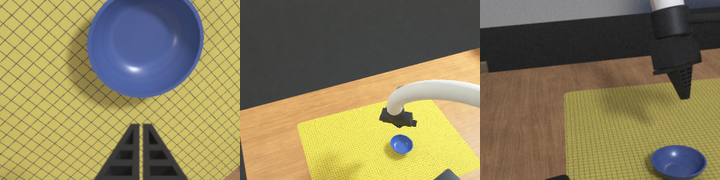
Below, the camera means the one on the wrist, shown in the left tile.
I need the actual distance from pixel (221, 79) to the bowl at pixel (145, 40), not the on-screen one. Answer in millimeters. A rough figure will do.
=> I'd say 84mm.
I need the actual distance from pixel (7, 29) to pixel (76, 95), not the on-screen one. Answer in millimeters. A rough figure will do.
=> I'd say 74mm.
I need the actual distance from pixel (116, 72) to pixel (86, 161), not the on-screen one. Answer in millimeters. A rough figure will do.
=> I'd say 97mm.
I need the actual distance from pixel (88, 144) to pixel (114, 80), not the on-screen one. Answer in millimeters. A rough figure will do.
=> I'd say 76mm.
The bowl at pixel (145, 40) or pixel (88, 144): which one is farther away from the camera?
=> Looks like pixel (88, 144).
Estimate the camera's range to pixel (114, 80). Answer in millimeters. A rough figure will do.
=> 217mm, roughly.
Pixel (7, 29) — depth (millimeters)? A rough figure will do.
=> 209mm.
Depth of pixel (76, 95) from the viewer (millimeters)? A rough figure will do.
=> 241mm from the camera.
